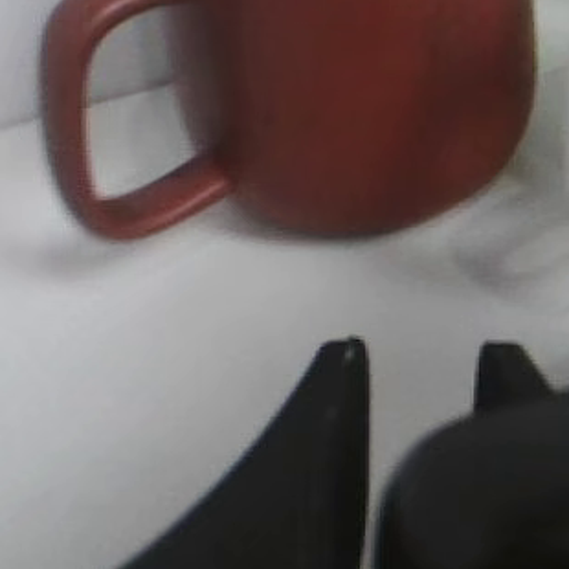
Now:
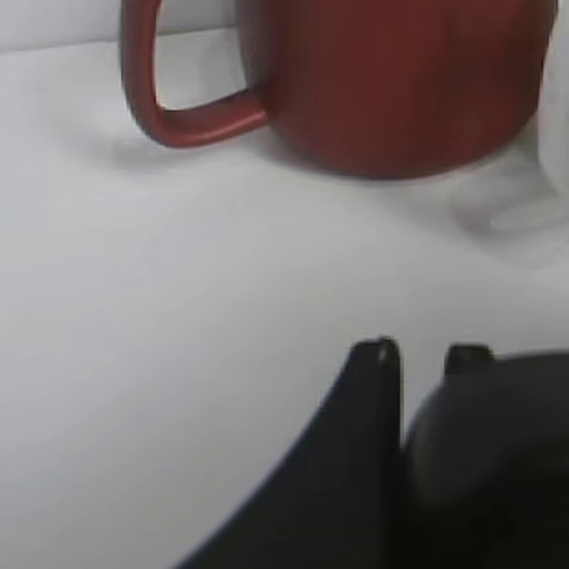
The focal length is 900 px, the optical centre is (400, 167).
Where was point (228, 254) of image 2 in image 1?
[209, 354]
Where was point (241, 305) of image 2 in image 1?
[238, 417]
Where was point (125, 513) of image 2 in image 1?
out of view
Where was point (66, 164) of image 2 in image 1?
out of view
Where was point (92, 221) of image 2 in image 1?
[34, 341]
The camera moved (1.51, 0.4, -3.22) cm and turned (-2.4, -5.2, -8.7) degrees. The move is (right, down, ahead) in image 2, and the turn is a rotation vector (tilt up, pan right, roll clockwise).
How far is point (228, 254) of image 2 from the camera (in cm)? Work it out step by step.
Same point in image 1: (209, 354)
Lens distortion: small
Corrected for the turn = (209, 354) rotated by (2.4, 5.2, 8.7) degrees = (271, 288)
Shift in x = 271 - 228 = 43 px
Pixels from centre = 271 - 400 = -129 px
Depth = (focal length * move right - pixels from centre * move ahead) / shift = (900 * 1.51 - (-129) * (-3.22)) / 43 = (1359 - 415.38) / 43 = 943.62 / 43 = 21.9 cm
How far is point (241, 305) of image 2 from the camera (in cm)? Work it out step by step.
Same point in image 1: (238, 417)
Lens distortion: small
Corrected for the turn = (238, 417) rotated by (2.4, 5.2, 8.7) degrees = (290, 353)
Shift in x = 290 - 241 = 49 px
Pixels from centre = 290 - 400 = -110 px
Depth = (focal length * move right - pixels from centre * move ahead) / shift = (900 * 1.51 - (-110) * (-3.22)) / 49 = (1359 - 354.2) / 49 = 1004.8 / 49 = 20.5 cm
